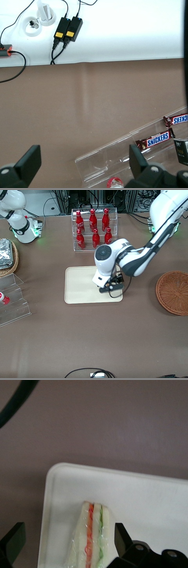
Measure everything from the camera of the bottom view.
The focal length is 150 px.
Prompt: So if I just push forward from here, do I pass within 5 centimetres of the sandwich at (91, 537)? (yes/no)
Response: No.

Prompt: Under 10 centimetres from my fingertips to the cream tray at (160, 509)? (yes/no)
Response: No.

